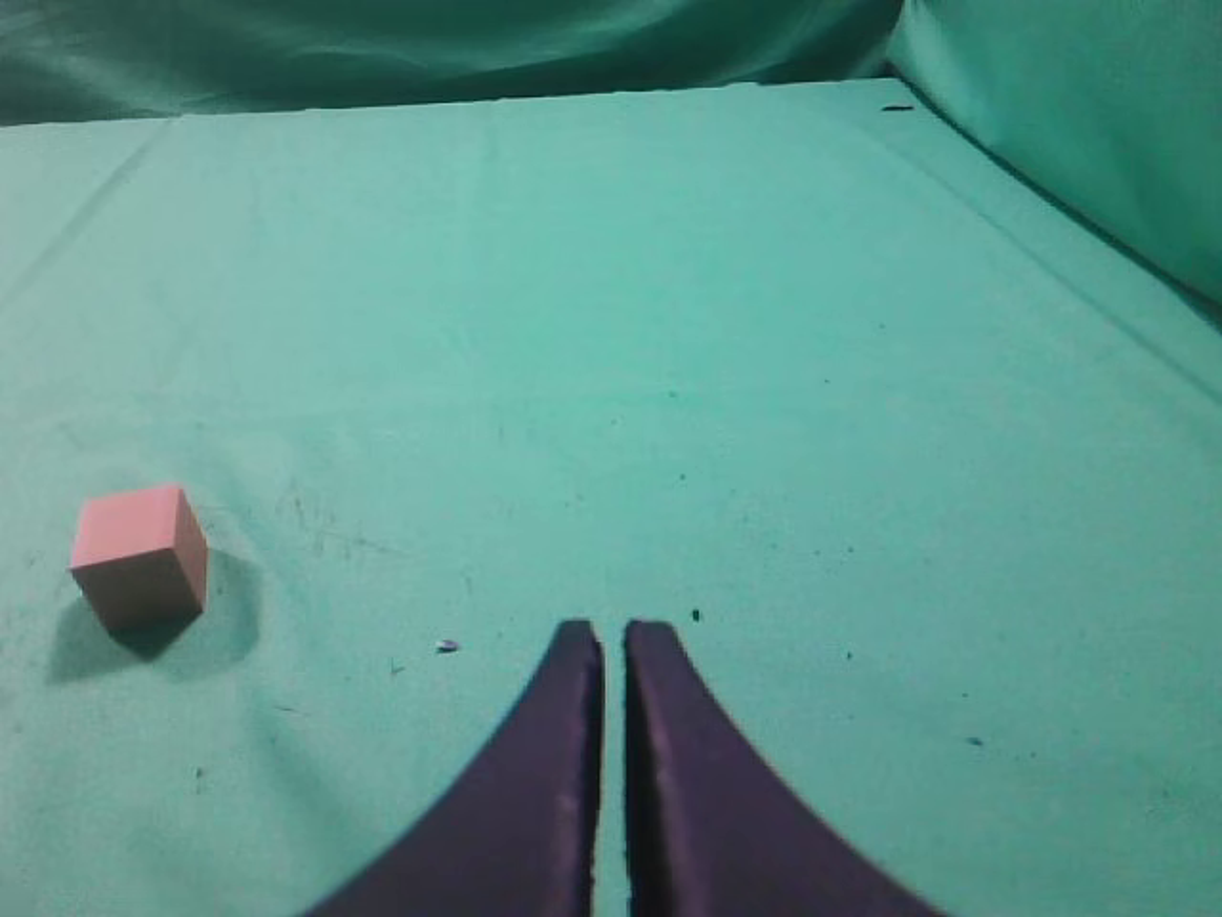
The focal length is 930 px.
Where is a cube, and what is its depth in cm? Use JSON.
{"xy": [140, 554], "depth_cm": 28.4}
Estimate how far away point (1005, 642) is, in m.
0.279
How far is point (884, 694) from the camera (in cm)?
26.7
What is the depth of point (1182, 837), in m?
0.230
